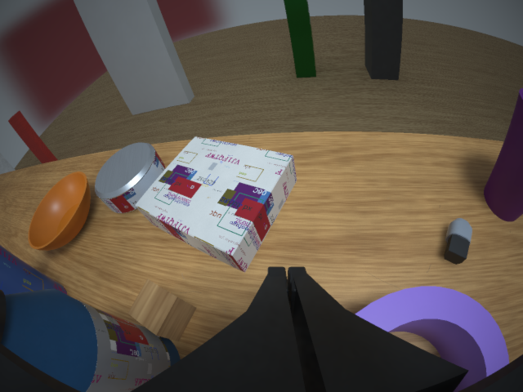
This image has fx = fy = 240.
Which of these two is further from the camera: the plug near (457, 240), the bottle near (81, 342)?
The plug
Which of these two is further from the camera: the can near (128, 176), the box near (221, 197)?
The can
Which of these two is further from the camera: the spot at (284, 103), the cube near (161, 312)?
The spot at (284, 103)
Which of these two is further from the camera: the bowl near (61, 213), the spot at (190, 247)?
The bowl near (61, 213)
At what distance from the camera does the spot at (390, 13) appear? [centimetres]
114.2 centimetres
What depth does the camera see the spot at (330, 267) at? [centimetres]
16.5 centimetres
